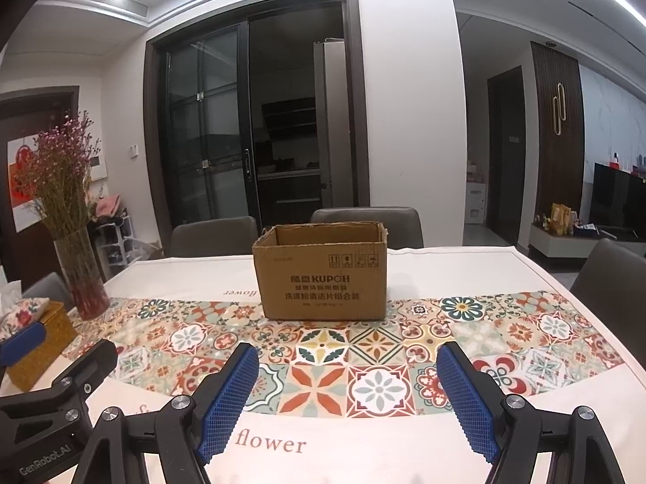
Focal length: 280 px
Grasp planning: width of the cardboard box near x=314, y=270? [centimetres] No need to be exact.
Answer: 23
